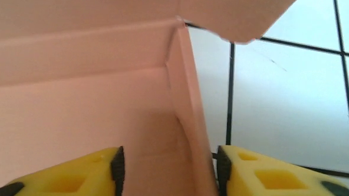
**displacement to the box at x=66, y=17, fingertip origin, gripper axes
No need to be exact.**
Left by 46 millimeters; up by 49 millimeters; forward by 33 millimeters.

